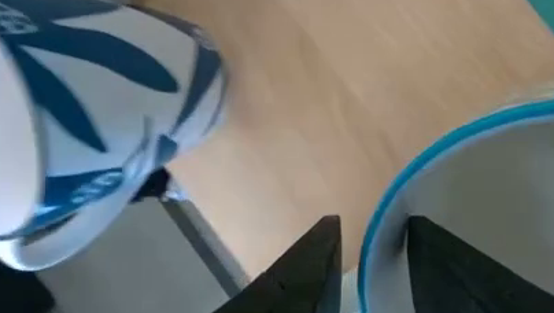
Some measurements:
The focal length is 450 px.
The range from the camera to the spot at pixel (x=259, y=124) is 22cm.
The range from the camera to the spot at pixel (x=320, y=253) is 8cm.
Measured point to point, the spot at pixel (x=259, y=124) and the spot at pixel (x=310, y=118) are 3cm apart.
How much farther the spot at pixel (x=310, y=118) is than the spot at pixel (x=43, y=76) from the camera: 7cm.
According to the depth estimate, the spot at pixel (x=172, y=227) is 151cm from the camera.
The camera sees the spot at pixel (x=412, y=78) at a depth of 17cm.
